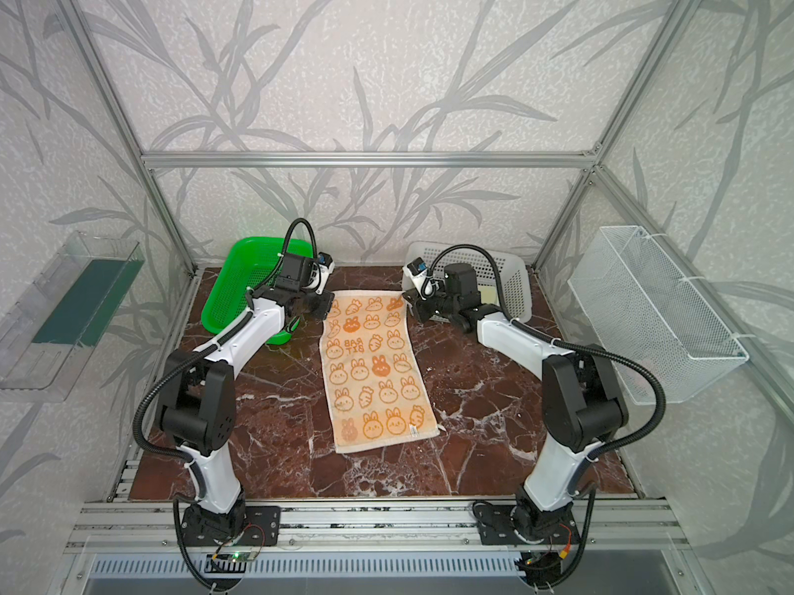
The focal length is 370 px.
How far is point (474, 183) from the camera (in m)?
1.05
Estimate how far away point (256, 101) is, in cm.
87.5
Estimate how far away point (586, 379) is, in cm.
55.1
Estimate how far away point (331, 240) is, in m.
1.20
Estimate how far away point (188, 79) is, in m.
0.83
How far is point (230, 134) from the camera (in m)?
0.93
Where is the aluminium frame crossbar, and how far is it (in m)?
(588, 161), 0.964 m
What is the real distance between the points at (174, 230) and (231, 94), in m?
0.46
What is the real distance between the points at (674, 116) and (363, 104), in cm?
66.3
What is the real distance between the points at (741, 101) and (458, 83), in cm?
50.6
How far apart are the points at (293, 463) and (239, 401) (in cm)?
21.0
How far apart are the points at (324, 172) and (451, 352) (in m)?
0.62
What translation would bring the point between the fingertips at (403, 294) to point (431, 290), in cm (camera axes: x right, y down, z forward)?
4.9, -0.9, -10.9
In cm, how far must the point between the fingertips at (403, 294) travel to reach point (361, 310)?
12.1
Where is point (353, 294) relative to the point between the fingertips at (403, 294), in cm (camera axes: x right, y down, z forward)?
-13.0, -0.1, -0.2
